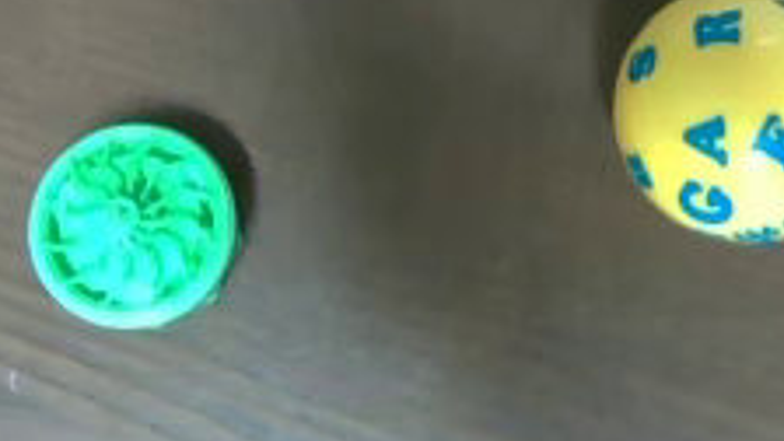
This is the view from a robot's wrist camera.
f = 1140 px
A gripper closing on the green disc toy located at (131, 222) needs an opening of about 5.2 centimetres.
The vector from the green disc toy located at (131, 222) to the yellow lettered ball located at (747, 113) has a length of 15.3 centimetres.
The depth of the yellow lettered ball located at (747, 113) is 26.1 centimetres.
